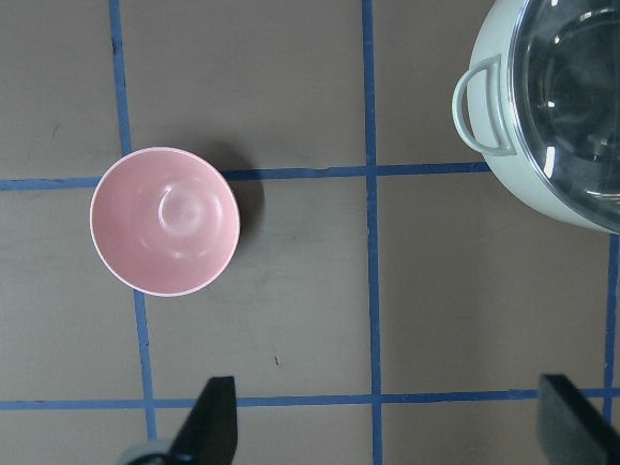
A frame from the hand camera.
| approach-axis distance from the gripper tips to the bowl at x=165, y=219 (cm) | 33.2 |
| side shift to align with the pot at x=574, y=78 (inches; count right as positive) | 6.8 |
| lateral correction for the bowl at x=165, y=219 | left |
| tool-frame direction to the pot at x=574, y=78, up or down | up |
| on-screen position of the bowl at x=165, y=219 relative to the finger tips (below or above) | above |
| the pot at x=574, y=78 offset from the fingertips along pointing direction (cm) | 25.7 |
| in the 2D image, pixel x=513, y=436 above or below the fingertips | below |
